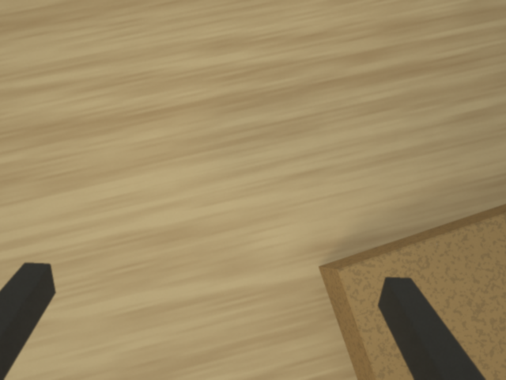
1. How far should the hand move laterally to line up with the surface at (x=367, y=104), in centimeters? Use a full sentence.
Measured left/right from the fingertips, the surface at (x=367, y=104) sits 7.6 cm to the right.
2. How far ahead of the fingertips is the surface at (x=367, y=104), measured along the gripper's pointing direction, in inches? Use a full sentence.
The remaining forward travel before the fingers are even with the surface at (x=367, y=104) is 4.8 in.
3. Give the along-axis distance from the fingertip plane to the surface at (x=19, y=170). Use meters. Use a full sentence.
Projected onto the approach axis, the distance from the fingertips to the surface at (x=19, y=170) comes to 0.094 m.
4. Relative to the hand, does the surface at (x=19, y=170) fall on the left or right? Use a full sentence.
For alignment with the surface at (x=19, y=170), the direction of travel is left.
